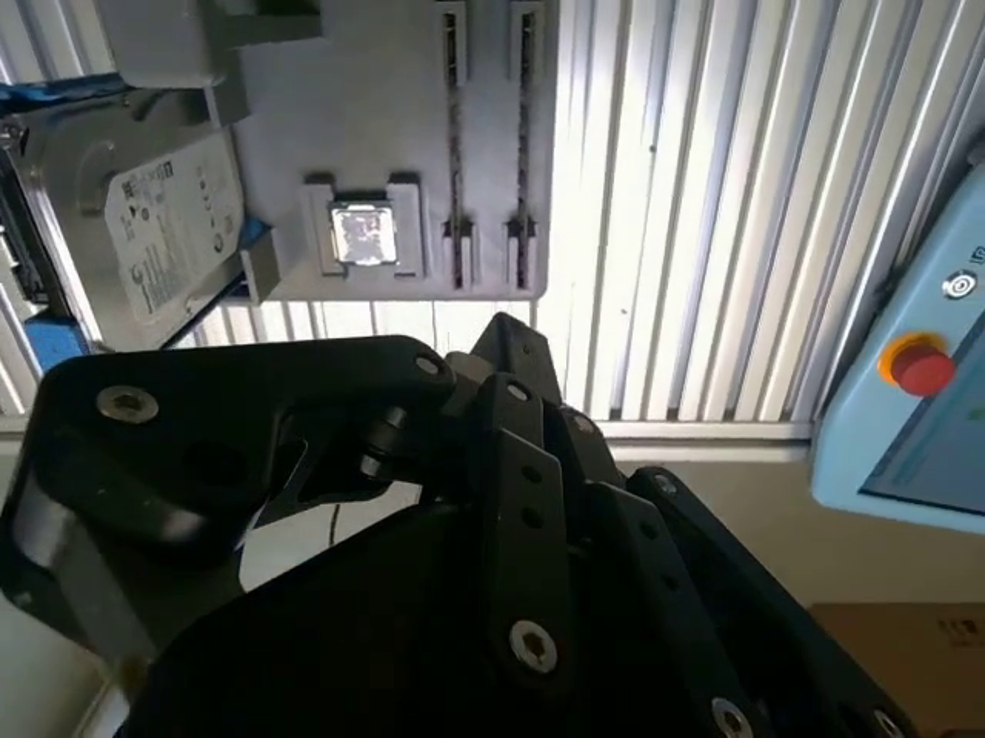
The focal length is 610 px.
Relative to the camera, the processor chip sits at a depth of 0.339 meters.
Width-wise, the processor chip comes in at 0.035 meters.
